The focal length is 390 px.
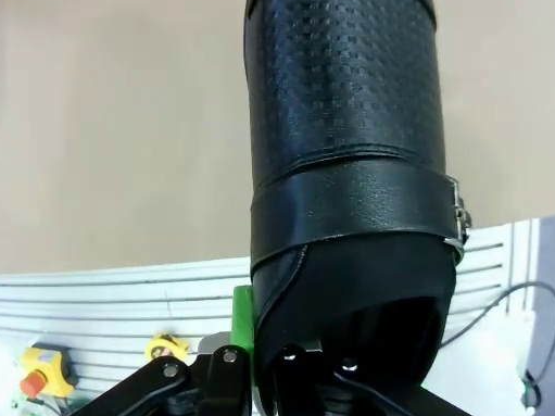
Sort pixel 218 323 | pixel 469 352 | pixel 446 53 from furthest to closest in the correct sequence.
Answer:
pixel 218 323 → pixel 469 352 → pixel 446 53

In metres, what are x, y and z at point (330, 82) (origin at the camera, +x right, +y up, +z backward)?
(0.015, 0.034, -0.104)

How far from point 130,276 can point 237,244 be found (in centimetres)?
25.5

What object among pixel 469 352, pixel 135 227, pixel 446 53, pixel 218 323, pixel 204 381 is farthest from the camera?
pixel 218 323

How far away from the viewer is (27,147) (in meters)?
0.363

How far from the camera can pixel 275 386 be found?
0.098 meters

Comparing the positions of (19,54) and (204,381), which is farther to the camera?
(19,54)

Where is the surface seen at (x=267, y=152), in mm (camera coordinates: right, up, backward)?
(-3, 16, -112)

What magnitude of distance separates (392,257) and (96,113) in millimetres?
341

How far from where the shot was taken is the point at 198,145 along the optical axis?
0.348 meters

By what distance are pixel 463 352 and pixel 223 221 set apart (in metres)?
0.375

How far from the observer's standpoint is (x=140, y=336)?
565 millimetres

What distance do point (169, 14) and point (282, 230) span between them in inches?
11.78

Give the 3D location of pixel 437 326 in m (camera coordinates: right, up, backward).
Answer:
(0.049, -0.036, -0.111)

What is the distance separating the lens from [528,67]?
30.2 cm

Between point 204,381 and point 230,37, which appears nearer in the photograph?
point 204,381

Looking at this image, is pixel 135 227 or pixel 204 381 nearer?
pixel 204 381

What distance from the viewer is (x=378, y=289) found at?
0.313 ft

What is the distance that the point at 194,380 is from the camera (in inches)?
3.94

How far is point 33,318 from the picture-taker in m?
0.584

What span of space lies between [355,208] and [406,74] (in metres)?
0.045

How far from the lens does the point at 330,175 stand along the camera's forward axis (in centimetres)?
10.0

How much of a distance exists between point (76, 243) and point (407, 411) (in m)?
0.388
